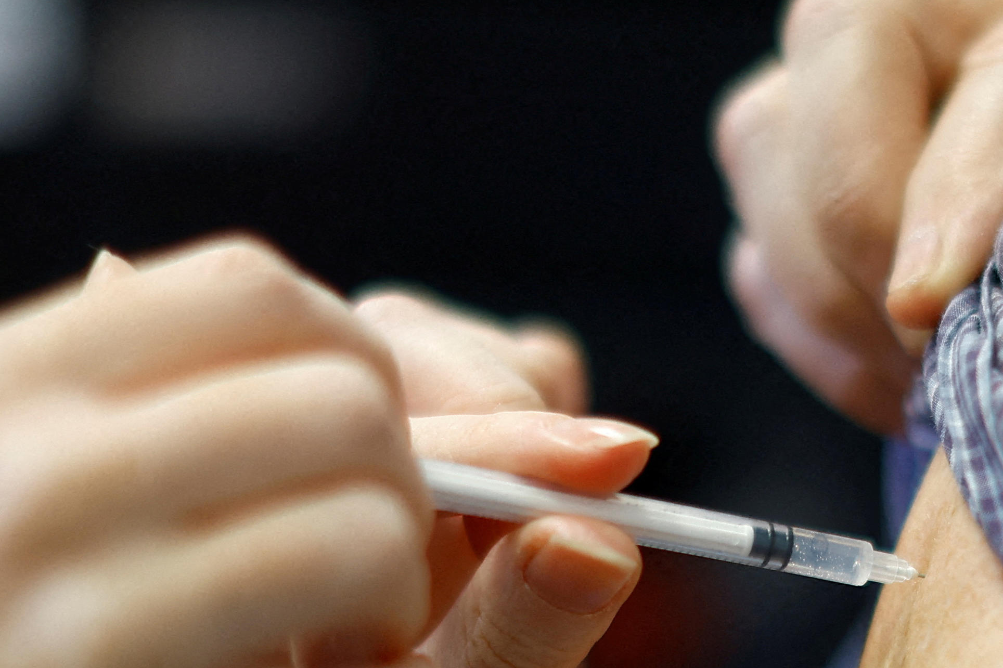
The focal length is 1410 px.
(1) From the camera's point of view, is the point at (100,344) or the syringe @ (669,526) farther away?
Solution: the syringe @ (669,526)
(2) Given 9.5 cm, is the point at (133,586) nearer the camera than that? Write 1 for yes and 0 for no.
Solution: 0
(3) If you stretched a string from the syringe @ (669,526) straight to the point at (849,22), how long would it be?
Solution: 12.8 cm
(4) Estimate how far from the lens the point at (849,22) is.
Solution: 27.9 cm
(5) Tell me the distance between the point at (100,344) and the point at (133,586).
Solution: 2.8 cm
(6) Can you tell how far the point at (494,442) is from the camera?
Solution: 19.8 cm
